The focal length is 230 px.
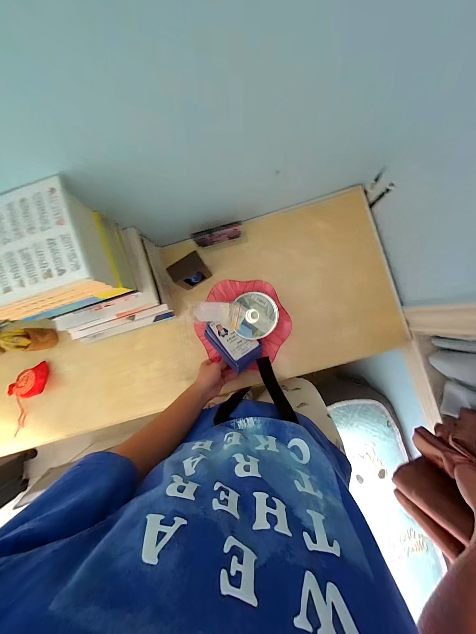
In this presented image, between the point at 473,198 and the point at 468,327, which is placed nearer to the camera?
the point at 468,327

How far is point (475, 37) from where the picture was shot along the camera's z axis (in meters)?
0.474

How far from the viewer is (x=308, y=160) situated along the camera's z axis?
2.390 ft

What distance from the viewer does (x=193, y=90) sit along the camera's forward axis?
59.9 cm

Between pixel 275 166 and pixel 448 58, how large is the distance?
1.413ft

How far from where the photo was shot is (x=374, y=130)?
644 mm

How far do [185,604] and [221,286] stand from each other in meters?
0.509

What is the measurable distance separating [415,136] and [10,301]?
3.107 feet

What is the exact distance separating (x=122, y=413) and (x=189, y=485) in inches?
19.89

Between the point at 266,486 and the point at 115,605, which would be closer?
the point at 115,605

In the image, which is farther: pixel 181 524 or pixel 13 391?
pixel 13 391

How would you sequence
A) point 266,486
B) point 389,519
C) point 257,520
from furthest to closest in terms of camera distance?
point 389,519, point 266,486, point 257,520

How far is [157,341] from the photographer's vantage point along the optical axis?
637mm

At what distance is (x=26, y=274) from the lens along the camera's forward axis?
32.4 cm

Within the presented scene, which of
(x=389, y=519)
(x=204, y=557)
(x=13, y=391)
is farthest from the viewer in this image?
(x=389, y=519)

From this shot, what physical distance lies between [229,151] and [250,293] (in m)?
0.467

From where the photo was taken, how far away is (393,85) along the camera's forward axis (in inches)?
23.11

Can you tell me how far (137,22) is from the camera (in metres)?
0.478

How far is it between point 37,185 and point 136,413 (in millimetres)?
554

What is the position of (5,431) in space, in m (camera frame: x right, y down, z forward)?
(-0.651, 0.321, 0.640)

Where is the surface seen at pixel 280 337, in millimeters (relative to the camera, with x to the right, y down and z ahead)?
(109, 52, 585)

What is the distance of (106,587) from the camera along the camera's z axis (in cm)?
15.0

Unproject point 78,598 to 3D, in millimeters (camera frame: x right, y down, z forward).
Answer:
(-99, 176, 142)
